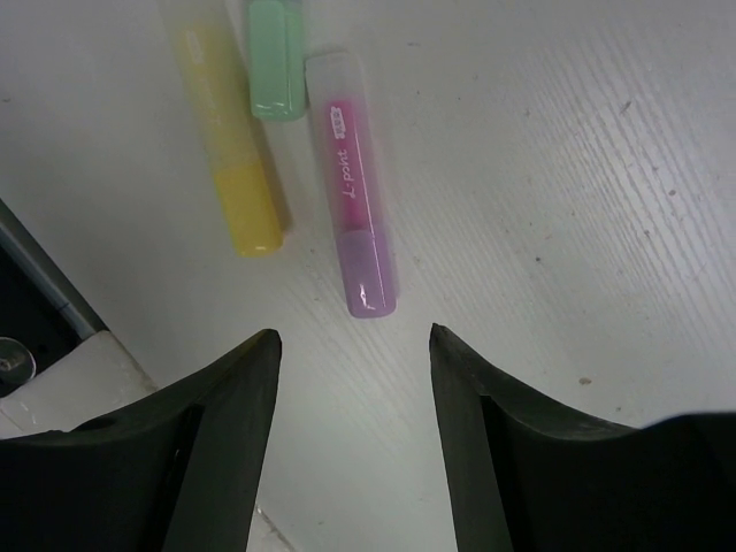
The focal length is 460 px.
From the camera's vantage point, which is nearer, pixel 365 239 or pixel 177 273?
pixel 365 239

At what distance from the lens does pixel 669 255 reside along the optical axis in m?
0.205

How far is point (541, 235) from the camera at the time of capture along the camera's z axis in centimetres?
20.8

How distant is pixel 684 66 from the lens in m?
0.180

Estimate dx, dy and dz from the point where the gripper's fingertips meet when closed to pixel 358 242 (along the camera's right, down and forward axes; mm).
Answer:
(0, -36, 53)

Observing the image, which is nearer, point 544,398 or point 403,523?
point 544,398

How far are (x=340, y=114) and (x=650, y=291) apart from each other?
163 millimetres

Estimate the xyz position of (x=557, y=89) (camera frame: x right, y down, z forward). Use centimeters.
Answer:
(7.8, -7.9, 18.8)

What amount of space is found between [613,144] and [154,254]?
0.223 metres

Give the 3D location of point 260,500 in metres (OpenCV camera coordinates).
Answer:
(-0.068, 0.137, 0.280)

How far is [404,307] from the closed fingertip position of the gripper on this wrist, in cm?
8.1

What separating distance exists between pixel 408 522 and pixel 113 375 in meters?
0.195

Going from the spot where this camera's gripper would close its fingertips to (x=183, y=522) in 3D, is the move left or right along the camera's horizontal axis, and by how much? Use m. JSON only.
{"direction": "left", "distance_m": 0.025}

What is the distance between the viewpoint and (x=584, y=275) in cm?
21.2

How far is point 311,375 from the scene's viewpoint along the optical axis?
0.807 ft

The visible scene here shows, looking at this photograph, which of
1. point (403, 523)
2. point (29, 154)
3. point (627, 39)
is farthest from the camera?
point (403, 523)

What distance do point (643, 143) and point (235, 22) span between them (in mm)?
181

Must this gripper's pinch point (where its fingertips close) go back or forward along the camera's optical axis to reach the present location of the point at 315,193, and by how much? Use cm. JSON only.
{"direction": "forward", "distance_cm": 6.4}

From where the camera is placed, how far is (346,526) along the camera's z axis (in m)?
0.279

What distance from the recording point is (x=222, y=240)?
226mm

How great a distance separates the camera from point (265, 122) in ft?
0.672

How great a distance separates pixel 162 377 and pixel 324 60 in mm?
191

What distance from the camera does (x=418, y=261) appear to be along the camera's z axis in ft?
0.717

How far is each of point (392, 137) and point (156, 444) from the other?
16.7 centimetres

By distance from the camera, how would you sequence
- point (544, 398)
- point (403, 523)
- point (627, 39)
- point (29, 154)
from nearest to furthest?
1. point (544, 398)
2. point (627, 39)
3. point (29, 154)
4. point (403, 523)

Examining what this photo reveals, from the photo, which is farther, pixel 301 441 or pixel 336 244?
pixel 301 441

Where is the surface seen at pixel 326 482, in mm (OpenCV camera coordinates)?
(-26, 121, 269)
